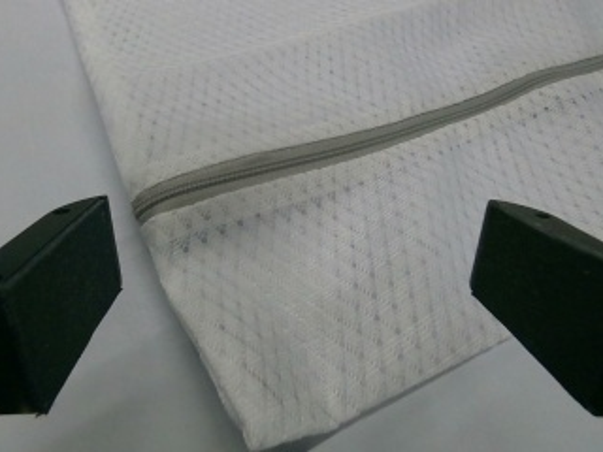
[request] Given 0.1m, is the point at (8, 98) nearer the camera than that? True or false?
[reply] False.
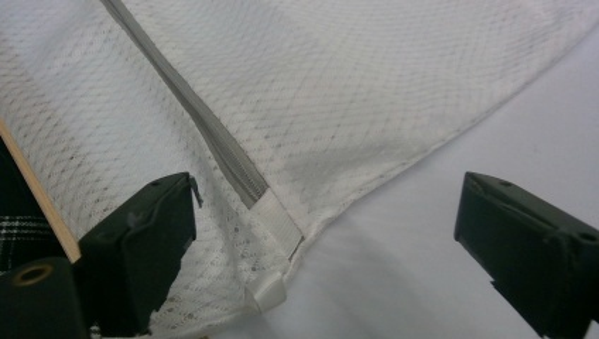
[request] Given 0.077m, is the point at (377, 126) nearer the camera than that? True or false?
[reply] False.
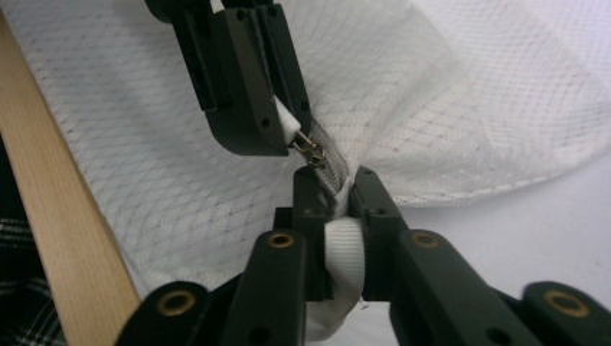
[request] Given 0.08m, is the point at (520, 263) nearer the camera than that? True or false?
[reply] False.
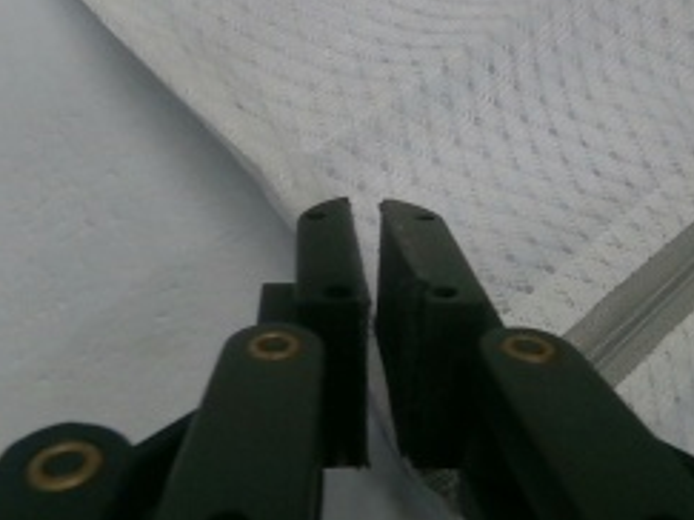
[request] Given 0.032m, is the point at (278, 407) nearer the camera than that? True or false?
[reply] False.
